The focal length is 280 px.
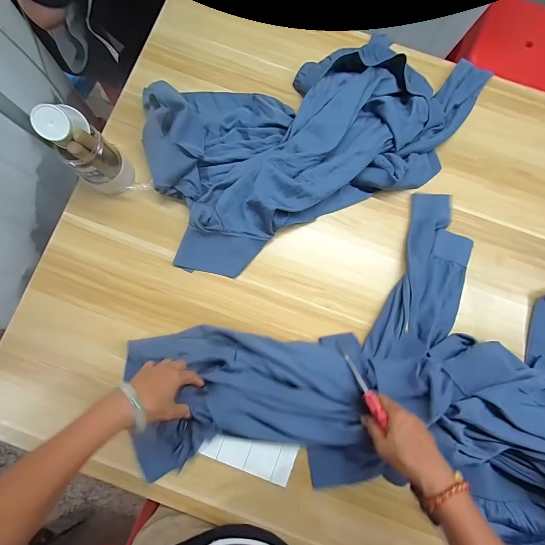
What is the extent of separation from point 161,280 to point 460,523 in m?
0.53

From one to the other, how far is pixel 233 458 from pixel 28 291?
1.542ft

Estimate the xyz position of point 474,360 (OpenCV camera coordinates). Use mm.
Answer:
(342, 149, 475)

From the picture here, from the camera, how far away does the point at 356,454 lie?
0.48 metres

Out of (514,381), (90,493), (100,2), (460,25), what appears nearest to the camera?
(514,381)

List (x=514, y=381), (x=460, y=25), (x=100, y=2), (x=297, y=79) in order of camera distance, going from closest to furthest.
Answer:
(x=514, y=381), (x=297, y=79), (x=100, y=2), (x=460, y=25)

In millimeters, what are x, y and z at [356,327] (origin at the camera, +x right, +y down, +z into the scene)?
(157, 102, 523)

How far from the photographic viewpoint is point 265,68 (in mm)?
608

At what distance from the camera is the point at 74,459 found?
1.045 ft

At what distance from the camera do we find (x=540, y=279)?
531mm

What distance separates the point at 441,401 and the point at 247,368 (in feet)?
1.02

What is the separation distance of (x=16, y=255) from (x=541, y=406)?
4.067ft

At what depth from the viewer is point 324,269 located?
0.55 meters

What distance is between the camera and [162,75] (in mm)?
592

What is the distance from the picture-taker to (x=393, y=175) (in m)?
0.51

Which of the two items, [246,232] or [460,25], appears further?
[460,25]

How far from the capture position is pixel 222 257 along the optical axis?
52.3 cm

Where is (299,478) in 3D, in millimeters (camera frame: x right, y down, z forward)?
(47, 357, 487)

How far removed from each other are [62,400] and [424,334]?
0.66 m

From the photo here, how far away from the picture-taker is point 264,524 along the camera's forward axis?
474 millimetres

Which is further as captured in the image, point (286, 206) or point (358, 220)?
point (358, 220)

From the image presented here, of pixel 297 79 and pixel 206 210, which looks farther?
pixel 297 79

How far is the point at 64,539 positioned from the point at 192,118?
5.072ft
